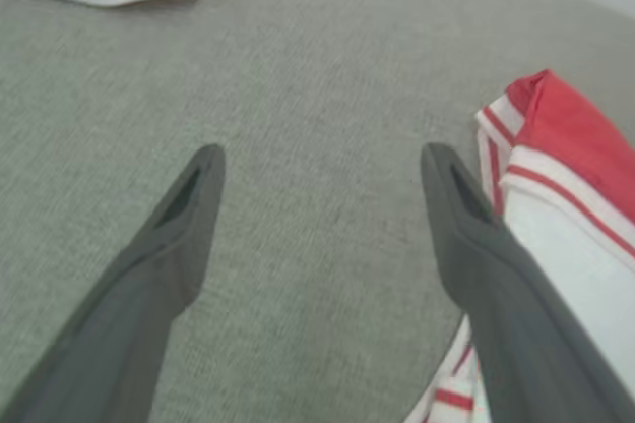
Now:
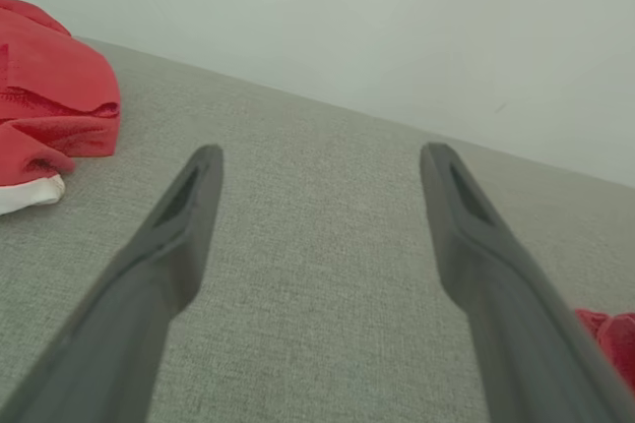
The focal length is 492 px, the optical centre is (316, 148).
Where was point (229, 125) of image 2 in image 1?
out of view
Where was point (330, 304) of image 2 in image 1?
[483, 146]
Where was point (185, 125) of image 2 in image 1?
out of view
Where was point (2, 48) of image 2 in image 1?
out of view
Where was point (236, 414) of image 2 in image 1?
[376, 233]
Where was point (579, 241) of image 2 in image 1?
out of view
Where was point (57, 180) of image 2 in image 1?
out of view
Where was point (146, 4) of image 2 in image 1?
out of view
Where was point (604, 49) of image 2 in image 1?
out of view
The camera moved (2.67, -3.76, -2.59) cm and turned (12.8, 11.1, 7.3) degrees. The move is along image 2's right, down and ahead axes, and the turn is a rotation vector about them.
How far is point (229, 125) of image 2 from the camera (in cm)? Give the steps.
Match in image 1: out of view, so can't triangulate
Depth ~ 38.0 cm
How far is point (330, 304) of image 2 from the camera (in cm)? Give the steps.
Match in image 1: (483, 146)
Lens distortion: small
Corrected for the turn = (483, 146) rotated by (-12.8, -11.1, -7.3) degrees = (390, 240)
Disparity in y = 240 - 304 = -64 px
Pixels from centre = 240 - 148 = 92 px
Depth = (focal length * move down - pixels from centre * move ahead) / disparity = (492 * (-3.76) - 92 * (-2.59)) / (-64) = (-1849.92 - (-238.28)) / (-64) = -1611.64 / (-64) = 25.2 cm
